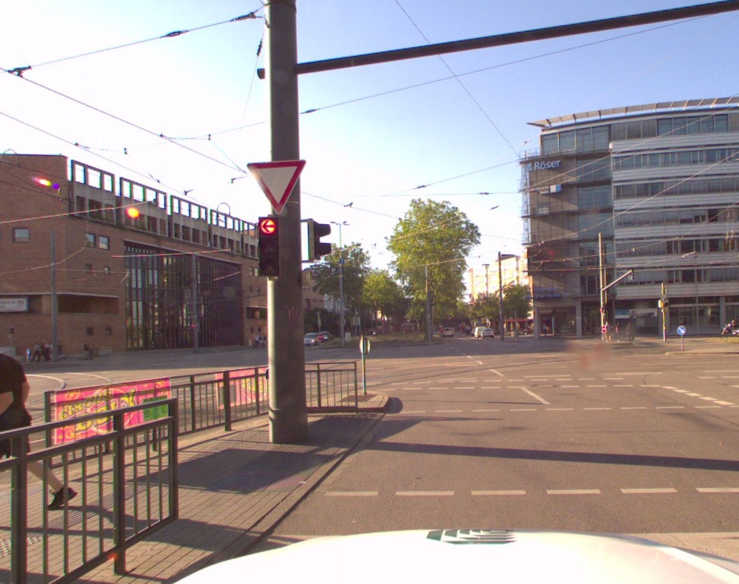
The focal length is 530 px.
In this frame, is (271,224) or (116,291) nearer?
(271,224)

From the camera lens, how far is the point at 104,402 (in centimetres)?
716

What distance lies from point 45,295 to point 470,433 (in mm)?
61558

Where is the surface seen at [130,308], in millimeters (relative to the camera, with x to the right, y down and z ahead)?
(-26741, 2056, 67769)

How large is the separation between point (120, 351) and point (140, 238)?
13528 mm

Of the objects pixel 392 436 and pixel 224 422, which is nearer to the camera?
pixel 392 436

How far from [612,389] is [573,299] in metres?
50.7

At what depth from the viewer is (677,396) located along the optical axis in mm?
10474

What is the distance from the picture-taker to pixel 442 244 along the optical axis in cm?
6847

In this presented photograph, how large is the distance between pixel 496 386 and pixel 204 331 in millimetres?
66094

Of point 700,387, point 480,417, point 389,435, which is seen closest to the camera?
point 389,435

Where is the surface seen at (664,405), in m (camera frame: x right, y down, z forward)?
(5.74, 2.15, 9.40)

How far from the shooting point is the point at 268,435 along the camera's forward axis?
822cm

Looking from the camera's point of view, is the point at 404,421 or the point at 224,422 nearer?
the point at 404,421

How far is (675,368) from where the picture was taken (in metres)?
16.5

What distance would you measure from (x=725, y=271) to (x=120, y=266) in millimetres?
67501

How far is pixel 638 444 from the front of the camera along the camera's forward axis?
6322mm

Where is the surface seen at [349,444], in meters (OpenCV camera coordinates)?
(-0.22, 2.07, 7.38)

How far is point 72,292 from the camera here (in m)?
60.5

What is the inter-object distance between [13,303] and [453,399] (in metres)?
60.3

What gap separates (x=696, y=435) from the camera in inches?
262

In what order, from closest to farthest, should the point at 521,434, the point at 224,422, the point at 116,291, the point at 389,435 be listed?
the point at 521,434 → the point at 389,435 → the point at 224,422 → the point at 116,291

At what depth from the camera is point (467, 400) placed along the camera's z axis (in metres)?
11.2
